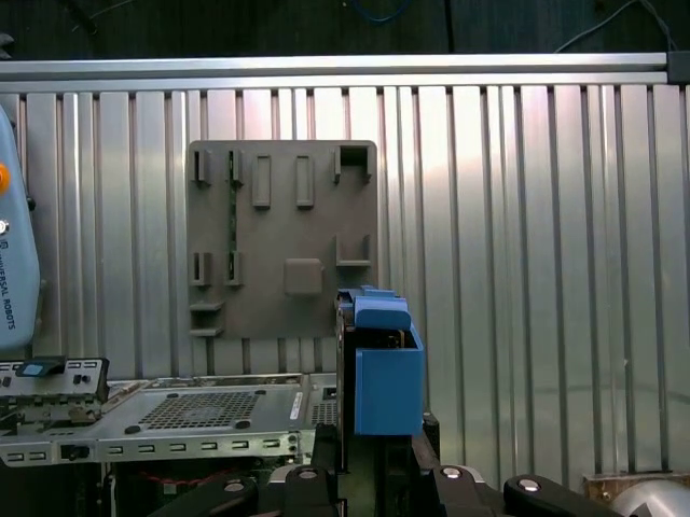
Prompt: Tell me how far into the scene the point at (26, 103) sits, measured from the camera.
(a) 0.253 meters
(b) 0.468 meters
Response: b

Prompt: Say the depth of the point at (21, 353).
(a) 0.260 meters
(b) 0.457 meters
Response: b

Prompt: Where along the depth axis is the point at (19, 124), counting from the camera?
(a) 0.220 meters
(b) 0.105 meters
(c) 0.972 meters
(d) 0.462 meters
Response: d

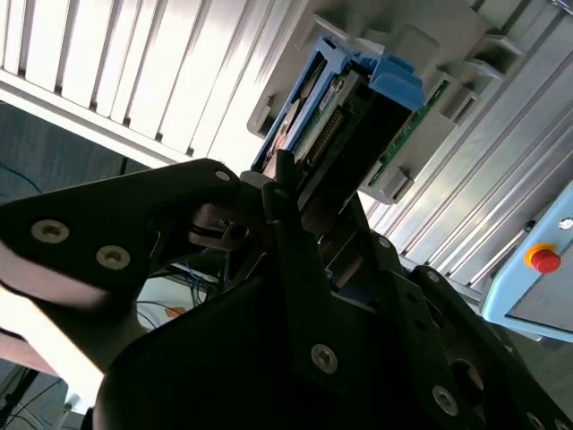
Prompt: Tell me how far into the scene the point at (530, 124) sits, measured from the camera.
(a) 0.599 meters
(b) 0.399 meters
Response: b

Prompt: Say the depth of the point at (527, 399).
(a) 0.085 meters
(b) 0.039 meters
Response: a

Prompt: Where along the depth axis is the point at (195, 132), counting from the camera?
(a) 0.869 meters
(b) 0.418 meters
(c) 0.602 meters
Response: b

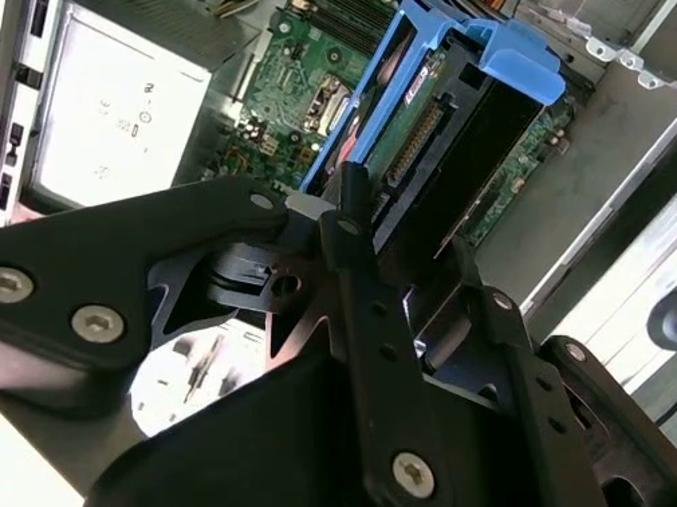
Prompt: Tell me how far into the scene the point at (440, 358) sits, measured from the camera.
(a) 0.126 meters
(b) 0.043 meters
(c) 0.062 meters
(d) 0.089 meters
Response: a

Prompt: Say the depth of the point at (673, 153).
(a) 0.157 meters
(b) 0.282 meters
(c) 0.088 meters
Response: b

Prompt: Where along the depth axis is the point at (200, 231), counting from the camera?
(a) 0.177 meters
(b) 0.026 meters
(c) 0.050 meters
(d) 0.094 meters
Response: d

